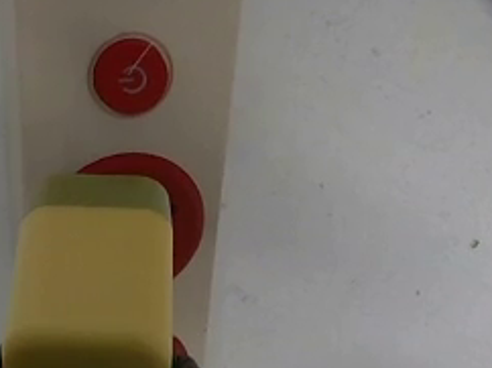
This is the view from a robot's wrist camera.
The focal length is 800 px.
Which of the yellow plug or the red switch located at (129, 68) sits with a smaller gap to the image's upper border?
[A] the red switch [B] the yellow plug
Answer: A
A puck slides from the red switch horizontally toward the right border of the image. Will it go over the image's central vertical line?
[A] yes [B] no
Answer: A
